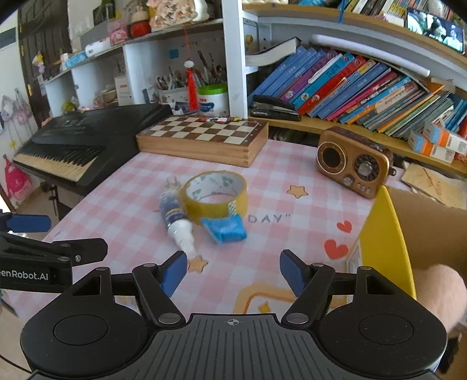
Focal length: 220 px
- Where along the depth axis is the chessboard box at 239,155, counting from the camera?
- About 0.397 meters from the camera.
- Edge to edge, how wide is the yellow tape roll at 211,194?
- Probably around 0.087 meters.
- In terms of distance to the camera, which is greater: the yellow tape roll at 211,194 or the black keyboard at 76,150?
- I'd go with the black keyboard.
